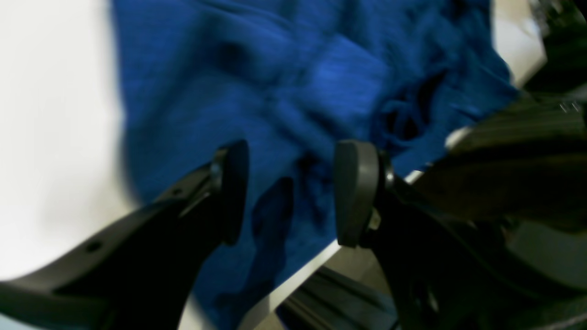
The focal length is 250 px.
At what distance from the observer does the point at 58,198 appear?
0.109 m

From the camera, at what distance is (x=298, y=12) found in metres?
0.182

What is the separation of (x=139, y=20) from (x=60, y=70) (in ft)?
0.144

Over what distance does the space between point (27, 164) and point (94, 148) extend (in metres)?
0.024

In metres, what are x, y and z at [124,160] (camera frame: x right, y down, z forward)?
(-0.087, -0.003, 0.124)

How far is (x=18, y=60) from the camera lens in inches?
4.02

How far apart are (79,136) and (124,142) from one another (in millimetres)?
18

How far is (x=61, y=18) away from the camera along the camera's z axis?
11.0 centimetres

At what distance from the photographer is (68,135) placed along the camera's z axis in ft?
0.364

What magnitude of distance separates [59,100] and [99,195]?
46mm

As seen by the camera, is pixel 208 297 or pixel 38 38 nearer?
pixel 38 38

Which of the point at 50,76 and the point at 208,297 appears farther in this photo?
the point at 208,297

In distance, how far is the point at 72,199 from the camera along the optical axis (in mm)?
112

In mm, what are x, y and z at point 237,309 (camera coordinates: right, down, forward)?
(-39, 90, 158)

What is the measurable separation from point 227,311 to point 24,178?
0.405 ft

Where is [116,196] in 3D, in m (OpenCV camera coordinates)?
(-0.089, 0.014, 0.121)

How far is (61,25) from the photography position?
0.110m

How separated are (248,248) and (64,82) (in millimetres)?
125

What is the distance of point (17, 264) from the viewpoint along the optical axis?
102 mm

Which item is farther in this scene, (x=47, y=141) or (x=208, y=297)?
(x=208, y=297)

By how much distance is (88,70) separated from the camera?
0.115m
